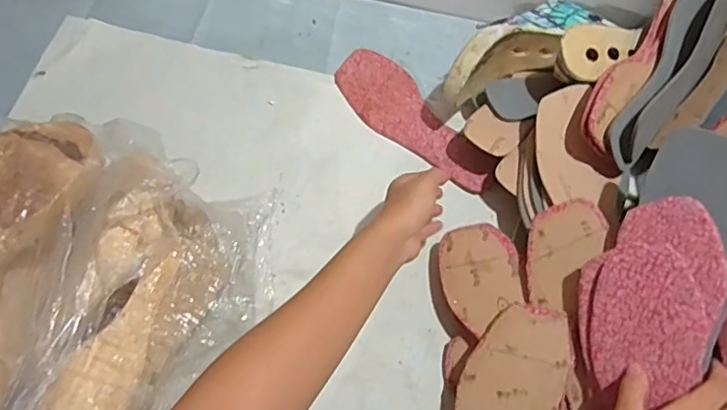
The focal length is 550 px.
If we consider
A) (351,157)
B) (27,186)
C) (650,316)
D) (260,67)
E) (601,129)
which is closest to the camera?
(27,186)

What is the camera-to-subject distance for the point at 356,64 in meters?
0.699

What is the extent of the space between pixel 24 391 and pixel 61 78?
0.406 m

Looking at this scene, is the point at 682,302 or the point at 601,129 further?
the point at 601,129

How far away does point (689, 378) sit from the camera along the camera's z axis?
423 mm

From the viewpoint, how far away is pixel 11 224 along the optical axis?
0.382 meters

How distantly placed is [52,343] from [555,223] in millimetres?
448

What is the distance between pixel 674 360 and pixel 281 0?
0.616 meters

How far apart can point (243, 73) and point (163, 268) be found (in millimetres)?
309

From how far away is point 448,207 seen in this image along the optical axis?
2.057 ft

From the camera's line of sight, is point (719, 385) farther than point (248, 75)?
No

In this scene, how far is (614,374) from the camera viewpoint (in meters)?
0.451

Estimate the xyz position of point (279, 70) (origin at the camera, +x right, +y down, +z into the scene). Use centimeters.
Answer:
(-10.7, -17.2, 70.6)

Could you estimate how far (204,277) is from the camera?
19.43 inches

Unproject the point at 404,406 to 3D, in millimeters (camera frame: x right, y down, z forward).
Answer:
(41, 202, 546)

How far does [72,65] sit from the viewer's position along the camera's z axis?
684 mm

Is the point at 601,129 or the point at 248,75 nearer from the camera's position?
the point at 601,129

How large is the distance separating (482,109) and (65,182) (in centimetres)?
42.3

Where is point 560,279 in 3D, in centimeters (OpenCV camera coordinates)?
(18.3, 6.9, 50.2)

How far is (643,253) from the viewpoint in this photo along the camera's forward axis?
44.6cm

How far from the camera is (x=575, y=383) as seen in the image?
18.92 inches

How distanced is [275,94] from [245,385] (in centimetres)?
41.2

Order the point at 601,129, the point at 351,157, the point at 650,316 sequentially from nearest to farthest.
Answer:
1. the point at 650,316
2. the point at 601,129
3. the point at 351,157
